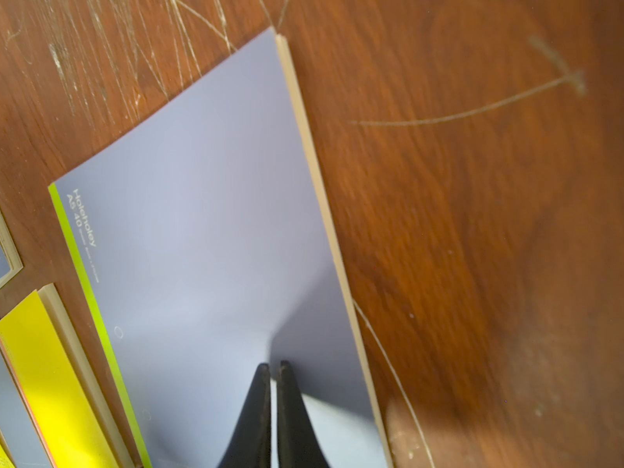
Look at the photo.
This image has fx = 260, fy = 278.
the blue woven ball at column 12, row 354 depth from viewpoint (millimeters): Not in frame.
estimated depth of point column 284, row 283 (millimeters): 92
distance from the cover at column 205, row 242 to point column 552, row 126 (millimeters): 103
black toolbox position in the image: Can't see any black toolbox.
farther from camera (point column 167, row 220 vs point column 112, row 291): point column 112, row 291
